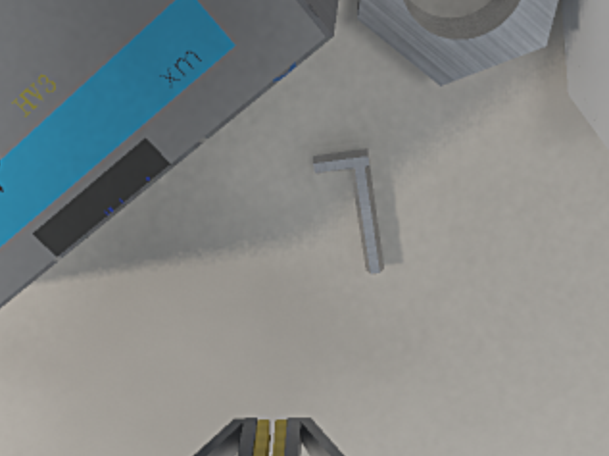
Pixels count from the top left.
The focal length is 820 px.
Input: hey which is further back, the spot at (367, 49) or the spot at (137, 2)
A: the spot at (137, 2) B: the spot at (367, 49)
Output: B
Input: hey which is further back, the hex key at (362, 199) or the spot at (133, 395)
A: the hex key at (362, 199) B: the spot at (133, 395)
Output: B
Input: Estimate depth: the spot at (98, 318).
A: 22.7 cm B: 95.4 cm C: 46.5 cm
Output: A
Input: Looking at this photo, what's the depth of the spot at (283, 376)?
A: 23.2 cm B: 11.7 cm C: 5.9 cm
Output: A
